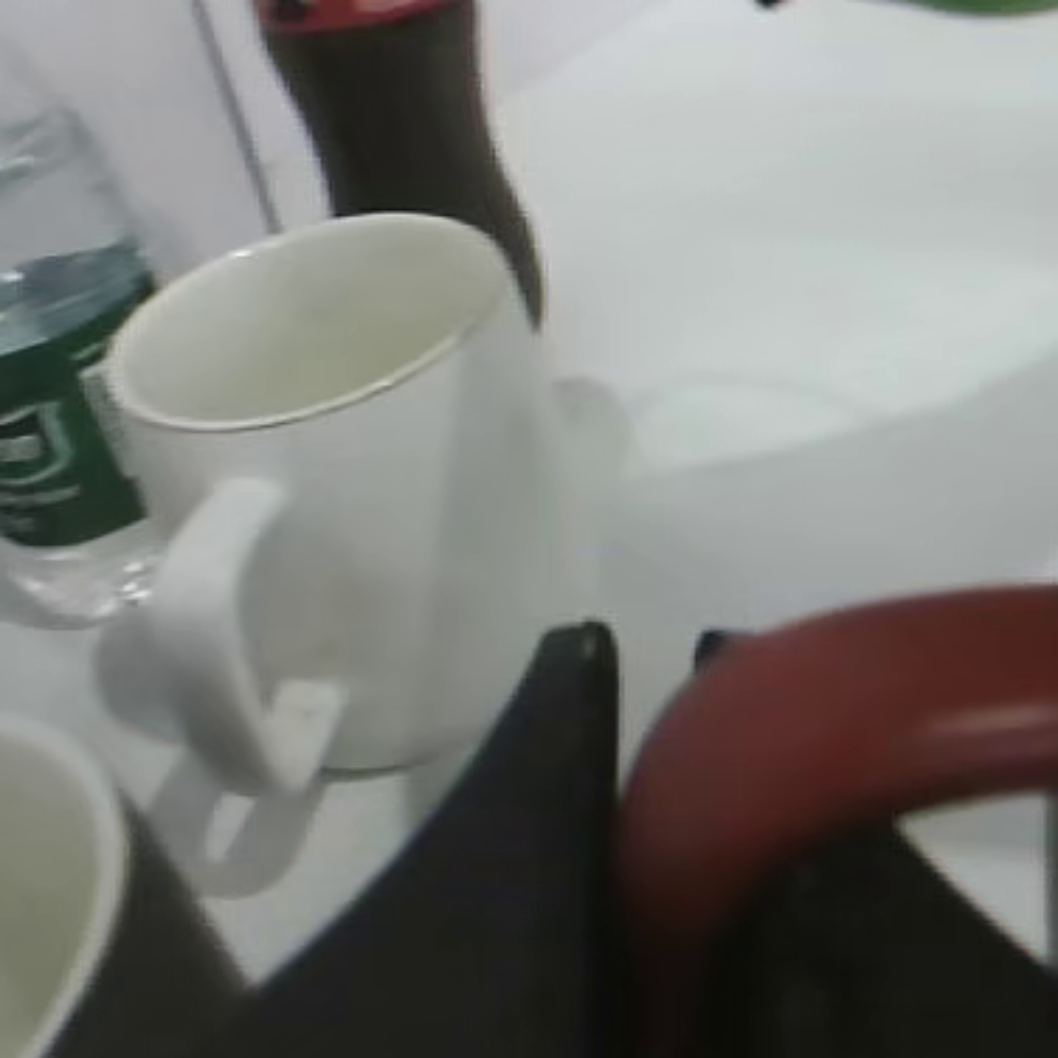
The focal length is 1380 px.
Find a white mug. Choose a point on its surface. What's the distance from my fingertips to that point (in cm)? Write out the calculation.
Where the fingertips would meet: at (645, 723), depth ≈ 12.0 cm
White mug: at (347, 561), depth ≈ 25.9 cm
Forward = object depth − fingertip depth = 25.9 − 12.0 = 13.9 cm
Right of the fingertips ≈ -5.3 cm
Down from the fingertips ≈ 0.6 cm
Total distance = √(forward² + right² + down²) = √(13.9² + (-5.3)² + 0.6²) = 14.9 cm
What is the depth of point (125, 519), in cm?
33.1
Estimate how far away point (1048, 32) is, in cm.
57.0
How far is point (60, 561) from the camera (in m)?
0.333
